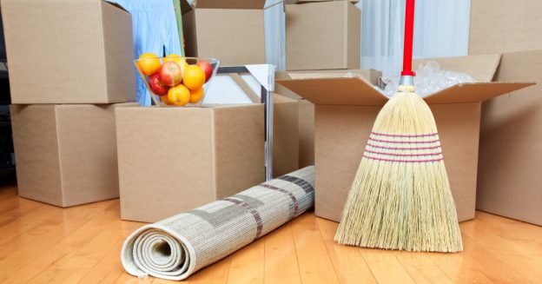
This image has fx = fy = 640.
A ruler laid along the broom bristles would read about 0.40 m.
The width of the open cardboard box at x=360, y=114 is 0.45 m.
Measured across, the bowl of fruit at x=176, y=78 comes to 0.21 m.
Taking depth into account, the broom bristles at x=402, y=185 and the open cardboard box at x=360, y=114 are 0.27 m apart.
